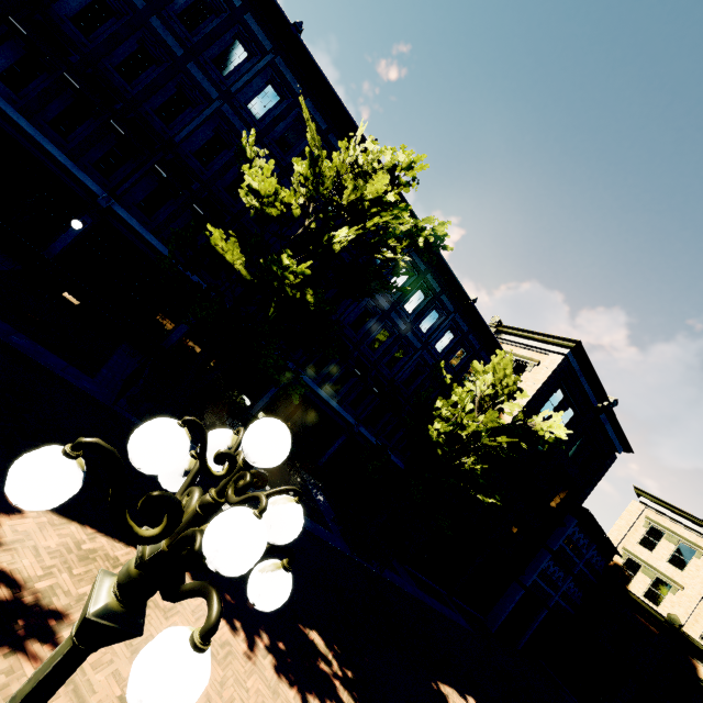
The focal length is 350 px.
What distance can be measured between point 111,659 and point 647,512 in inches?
1409

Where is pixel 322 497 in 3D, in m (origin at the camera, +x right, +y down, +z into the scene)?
(-1.41, 7.06, 17.05)

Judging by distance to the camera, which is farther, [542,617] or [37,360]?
[542,617]

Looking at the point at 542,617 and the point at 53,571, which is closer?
the point at 53,571

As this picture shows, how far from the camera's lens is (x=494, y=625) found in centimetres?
2181

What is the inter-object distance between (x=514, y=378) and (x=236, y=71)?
54.1 ft

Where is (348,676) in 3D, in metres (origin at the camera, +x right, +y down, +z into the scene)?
(-0.06, 6.89, 7.46)

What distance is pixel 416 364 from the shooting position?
20.8 meters

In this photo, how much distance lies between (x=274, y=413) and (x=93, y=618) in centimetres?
1670

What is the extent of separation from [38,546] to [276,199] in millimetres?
8486

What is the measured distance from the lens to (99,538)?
5.53 meters

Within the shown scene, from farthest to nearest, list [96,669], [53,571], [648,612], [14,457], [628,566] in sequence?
[628,566] > [648,612] > [14,457] > [53,571] > [96,669]

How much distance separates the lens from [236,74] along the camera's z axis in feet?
45.8

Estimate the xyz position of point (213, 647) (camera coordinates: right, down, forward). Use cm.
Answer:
(-215, 462, 549)

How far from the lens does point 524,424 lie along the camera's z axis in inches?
570

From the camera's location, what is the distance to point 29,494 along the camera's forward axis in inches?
52.0

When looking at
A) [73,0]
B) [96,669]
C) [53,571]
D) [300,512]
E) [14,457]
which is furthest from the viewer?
[73,0]

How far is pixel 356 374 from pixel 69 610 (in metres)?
14.3

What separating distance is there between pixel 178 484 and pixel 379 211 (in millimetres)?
10260

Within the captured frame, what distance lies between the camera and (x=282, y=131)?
1507cm

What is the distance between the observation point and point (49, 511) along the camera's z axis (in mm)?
5270

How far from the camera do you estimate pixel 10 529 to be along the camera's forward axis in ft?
15.1

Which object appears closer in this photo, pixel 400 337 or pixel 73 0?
pixel 73 0
